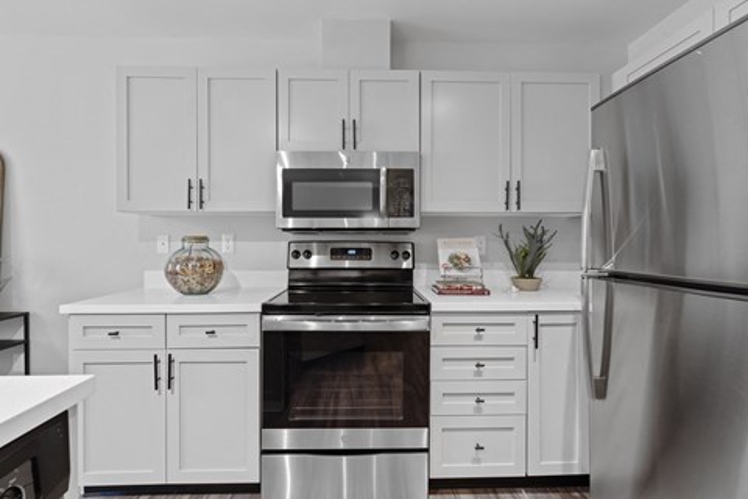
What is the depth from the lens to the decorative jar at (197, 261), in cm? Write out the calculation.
Edges: (164, 265), (224, 265)
Real size across the line of sight ≈ 29.9 cm
Apparent size = 224 − 164 = 60 px
Focal length ≈ 490 px
Distance from the camera = focal length × real size / apparent size = 490 × 29.9 / 60 = 244.2 cm
